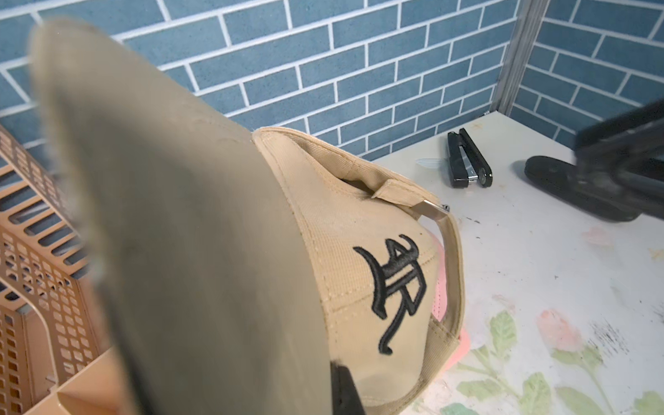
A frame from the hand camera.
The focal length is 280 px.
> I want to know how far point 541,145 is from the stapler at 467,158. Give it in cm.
16.7
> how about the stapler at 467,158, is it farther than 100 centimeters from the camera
no
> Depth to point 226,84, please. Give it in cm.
41.2
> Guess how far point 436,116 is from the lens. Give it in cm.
63.8
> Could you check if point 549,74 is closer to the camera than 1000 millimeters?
yes
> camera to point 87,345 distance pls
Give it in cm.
36.6
